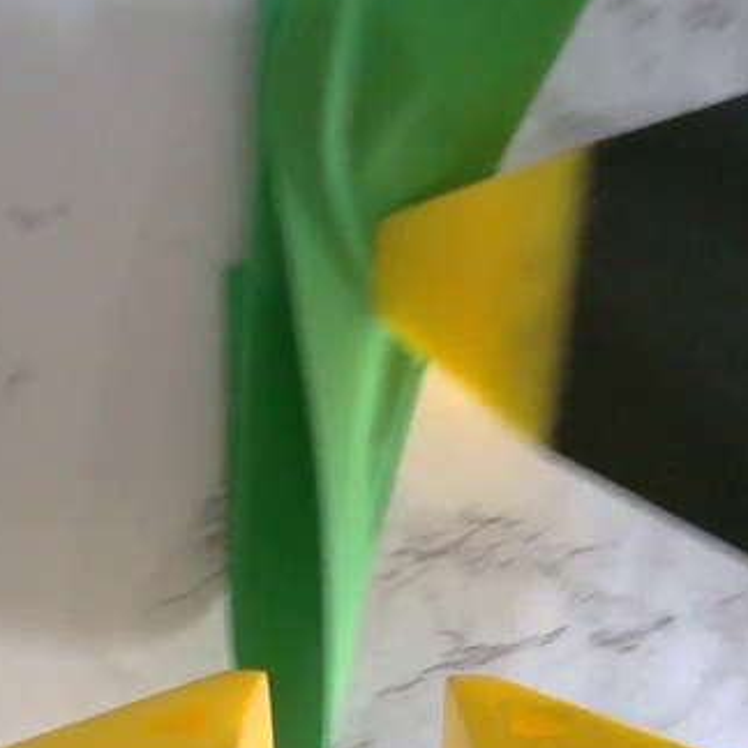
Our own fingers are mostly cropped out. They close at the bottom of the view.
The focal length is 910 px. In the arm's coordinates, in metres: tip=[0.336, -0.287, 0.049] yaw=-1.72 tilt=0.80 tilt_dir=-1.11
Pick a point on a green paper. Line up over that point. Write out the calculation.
Green paper: pixel (412, 40)
Going straight down, the gripper lands at: (179, 631)
Offset right in the image ~ 0.037 m
Offset up in the image ~ 0.085 m
Image right, in the arm's axes = (cos(yaw), sin(yaw)) = (cos(-1.72), sin(-1.72)) = (-0.149, -0.989)
Image up, in the arm's axes = (-sin(yaw), cos(yaw)) = (0.989, -0.149)
Move = offset right * image right + offset up * image up = 0.037 * (-0.149, -0.989) + 0.085 * (0.989, -0.149) = (0.079, -0.049) m
Target = tip + move = (0.336, -0.287) + (0.079, -0.049) = (0.415, -0.336) m
Distance to move = sqrt(0.079**2 + (-0.049)**2) = 0.093 m
Already lined up (within 0.02 m)? 0.093 >= 0.02, so no
